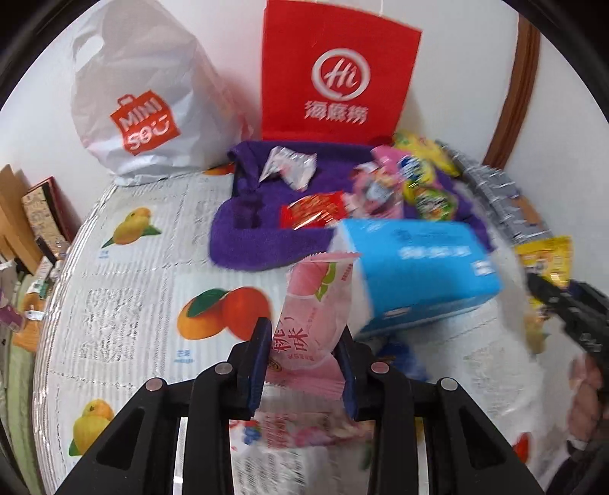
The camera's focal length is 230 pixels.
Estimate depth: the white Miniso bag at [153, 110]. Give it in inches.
8.3
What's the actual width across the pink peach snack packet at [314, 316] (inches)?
1.1
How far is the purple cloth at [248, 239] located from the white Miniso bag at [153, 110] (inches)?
9.2
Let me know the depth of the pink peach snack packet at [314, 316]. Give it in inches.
3.7
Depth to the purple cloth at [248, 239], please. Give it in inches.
7.6
